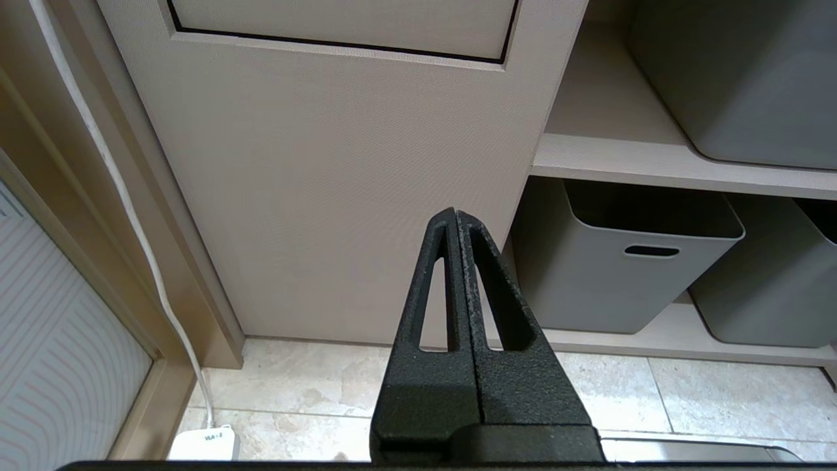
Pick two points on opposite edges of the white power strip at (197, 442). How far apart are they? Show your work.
Physical span ~ 10.0 cm
Edge pixels: (173, 442), (239, 442)
Apparent span = 239 - 173 = 66 px
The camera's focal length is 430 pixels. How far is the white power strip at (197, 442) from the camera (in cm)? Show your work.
Distance = focal length * physical span / apparent span = 430 * 10.0 / 66 = 65.2 cm
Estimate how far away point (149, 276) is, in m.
0.55
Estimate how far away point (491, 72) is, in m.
0.39
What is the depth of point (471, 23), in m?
0.37
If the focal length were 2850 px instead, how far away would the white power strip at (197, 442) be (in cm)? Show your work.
Distance = focal length * physical span / apparent span = 2850 * 10.0 / 66 = 431.8 cm
